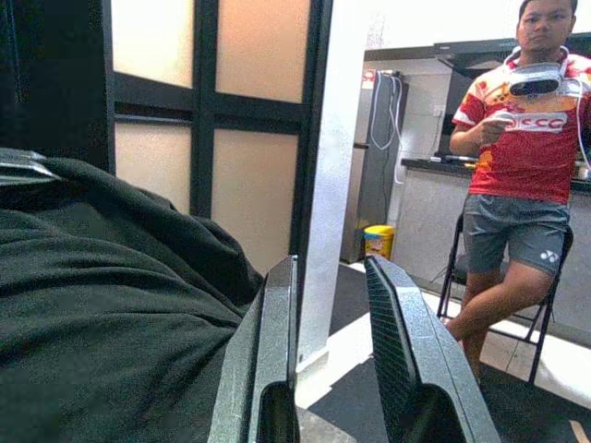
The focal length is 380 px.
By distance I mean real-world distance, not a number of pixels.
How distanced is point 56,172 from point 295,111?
92.8 cm

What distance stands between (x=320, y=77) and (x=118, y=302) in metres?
1.017

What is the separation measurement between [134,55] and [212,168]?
1.000ft

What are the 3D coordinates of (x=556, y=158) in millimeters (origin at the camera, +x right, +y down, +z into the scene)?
(802, -182, 1159)

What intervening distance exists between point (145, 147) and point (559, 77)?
1.185m

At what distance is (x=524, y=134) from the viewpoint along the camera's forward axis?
1.188 m

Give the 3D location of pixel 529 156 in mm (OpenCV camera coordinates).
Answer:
(732, -191, 1180)

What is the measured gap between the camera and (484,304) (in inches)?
47.04

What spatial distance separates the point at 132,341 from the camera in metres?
0.100

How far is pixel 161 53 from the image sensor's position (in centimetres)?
77.1

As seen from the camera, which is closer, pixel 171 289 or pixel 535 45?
pixel 171 289

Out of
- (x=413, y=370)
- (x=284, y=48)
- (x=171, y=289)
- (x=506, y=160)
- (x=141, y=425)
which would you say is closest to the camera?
(x=413, y=370)

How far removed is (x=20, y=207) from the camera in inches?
5.62

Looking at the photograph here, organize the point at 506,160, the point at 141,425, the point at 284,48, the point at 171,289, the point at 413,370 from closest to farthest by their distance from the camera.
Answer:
1. the point at 413,370
2. the point at 141,425
3. the point at 171,289
4. the point at 284,48
5. the point at 506,160

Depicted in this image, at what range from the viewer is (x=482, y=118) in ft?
4.255

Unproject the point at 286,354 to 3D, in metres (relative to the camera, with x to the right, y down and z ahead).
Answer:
(-0.002, 0.025, 0.068)

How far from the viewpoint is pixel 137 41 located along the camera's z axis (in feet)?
2.389

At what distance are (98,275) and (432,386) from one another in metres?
0.100

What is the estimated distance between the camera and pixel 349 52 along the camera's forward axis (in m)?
1.099

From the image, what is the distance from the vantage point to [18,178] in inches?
5.99

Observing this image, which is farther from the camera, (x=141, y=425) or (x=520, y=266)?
(x=520, y=266)

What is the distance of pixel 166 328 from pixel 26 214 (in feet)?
0.254
